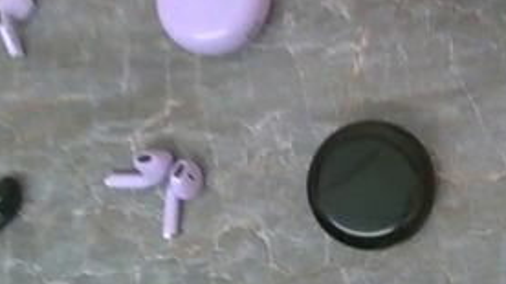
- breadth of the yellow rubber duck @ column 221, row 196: yellow rubber duck not visible
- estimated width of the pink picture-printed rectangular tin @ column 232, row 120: can't see any pink picture-printed rectangular tin
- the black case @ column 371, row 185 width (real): 5 centimeters
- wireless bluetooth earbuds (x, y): column 11, row 15
